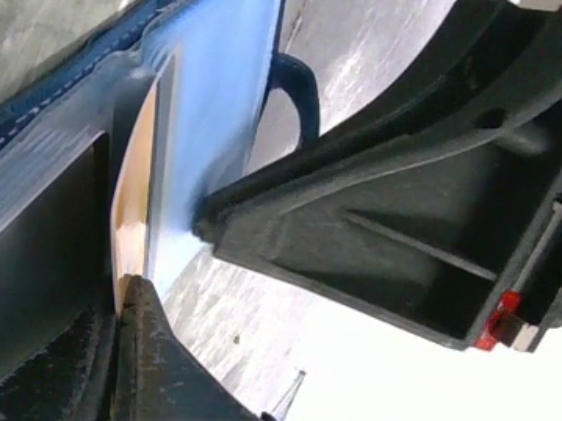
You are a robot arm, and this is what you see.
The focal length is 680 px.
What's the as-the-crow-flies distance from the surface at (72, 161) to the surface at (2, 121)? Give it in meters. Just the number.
0.016
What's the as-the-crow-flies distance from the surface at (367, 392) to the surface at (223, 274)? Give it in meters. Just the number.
0.674
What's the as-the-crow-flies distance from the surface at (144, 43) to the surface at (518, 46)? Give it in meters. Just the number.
0.136
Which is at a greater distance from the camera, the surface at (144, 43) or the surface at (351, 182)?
surface at (351, 182)
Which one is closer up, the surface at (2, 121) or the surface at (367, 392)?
surface at (2, 121)
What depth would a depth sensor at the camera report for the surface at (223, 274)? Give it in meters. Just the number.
0.287
